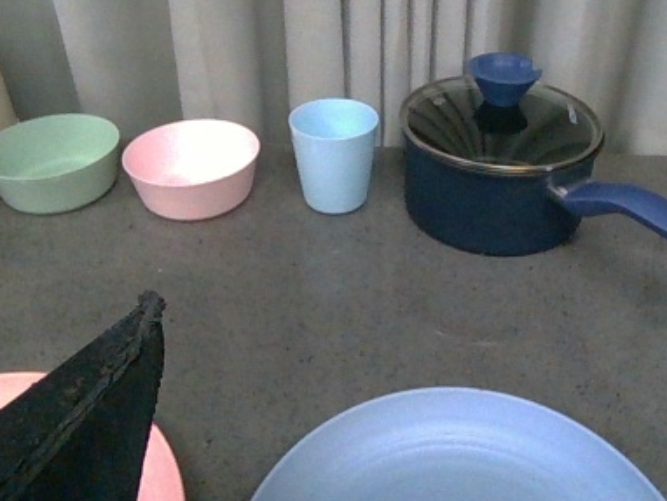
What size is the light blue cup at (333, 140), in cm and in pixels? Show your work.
Real span ≈ 10.6 cm
Edges: (333, 98), (333, 213)
Apparent span = 213 - 98 = 115 px
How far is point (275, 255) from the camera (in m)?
0.553
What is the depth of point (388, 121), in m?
0.700
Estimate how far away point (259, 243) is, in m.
0.568
